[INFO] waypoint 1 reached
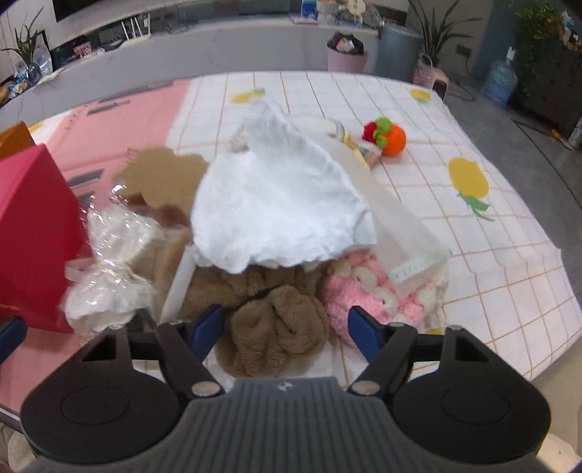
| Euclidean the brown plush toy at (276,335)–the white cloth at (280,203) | 7.9 centimeters |
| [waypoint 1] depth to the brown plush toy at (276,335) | 14.9 centimeters |
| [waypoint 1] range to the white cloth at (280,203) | 16.9 centimeters |
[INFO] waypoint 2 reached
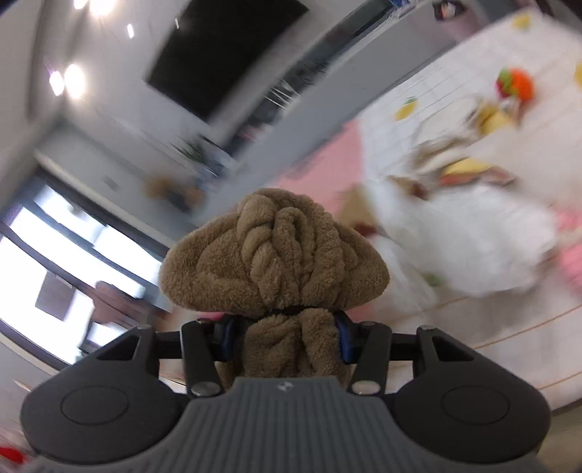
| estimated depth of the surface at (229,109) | 194.5 centimeters |
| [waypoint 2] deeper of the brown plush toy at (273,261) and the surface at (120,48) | the surface at (120,48) |
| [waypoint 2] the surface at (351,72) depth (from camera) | 136.8 centimeters |
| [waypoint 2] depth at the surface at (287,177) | 67.0 centimeters |
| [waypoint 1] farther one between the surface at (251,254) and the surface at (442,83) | the surface at (442,83) |
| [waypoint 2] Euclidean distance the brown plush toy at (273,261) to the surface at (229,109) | 217.8 centimeters |
